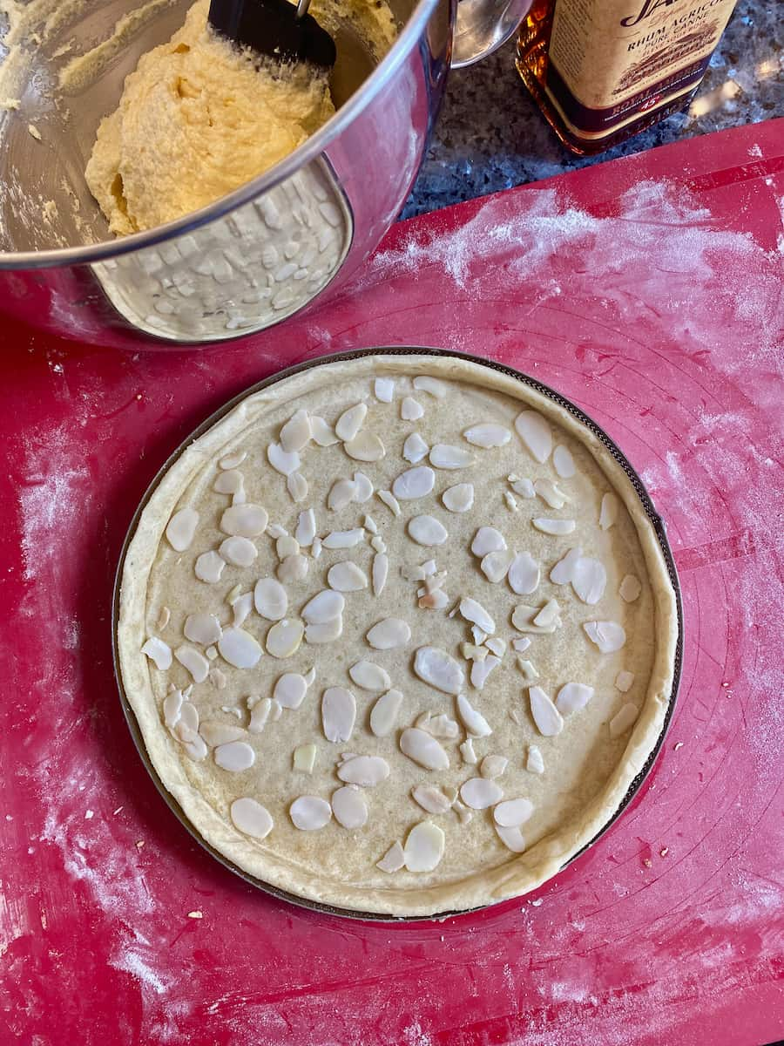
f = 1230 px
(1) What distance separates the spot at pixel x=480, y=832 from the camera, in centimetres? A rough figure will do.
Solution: Around 52 cm
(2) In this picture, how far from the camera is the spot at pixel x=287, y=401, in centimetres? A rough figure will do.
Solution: Around 54 cm
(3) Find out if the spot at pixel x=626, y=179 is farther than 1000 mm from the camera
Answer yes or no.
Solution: No
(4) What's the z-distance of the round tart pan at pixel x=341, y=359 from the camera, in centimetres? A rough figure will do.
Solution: Around 54 cm
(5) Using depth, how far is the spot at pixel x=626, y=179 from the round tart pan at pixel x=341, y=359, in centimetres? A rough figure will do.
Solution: Around 15 cm
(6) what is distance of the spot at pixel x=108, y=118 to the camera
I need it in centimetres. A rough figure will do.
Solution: Around 55 cm
